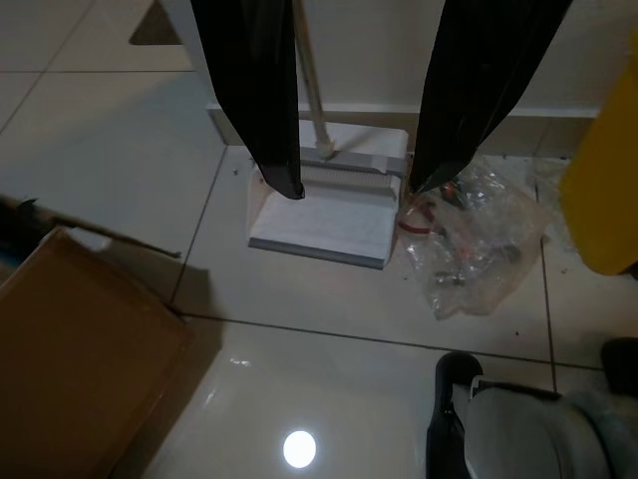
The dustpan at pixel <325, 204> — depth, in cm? It's roughly 66.2 cm from the lens.
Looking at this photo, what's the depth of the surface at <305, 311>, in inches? About 23.9 in.
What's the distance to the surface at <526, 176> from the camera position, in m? Approximately 0.648 m.
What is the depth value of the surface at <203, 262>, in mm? 666 mm or so.
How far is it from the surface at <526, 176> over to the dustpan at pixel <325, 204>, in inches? Roughly 13.2 in in a straight line.
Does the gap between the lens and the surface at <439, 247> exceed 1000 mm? no
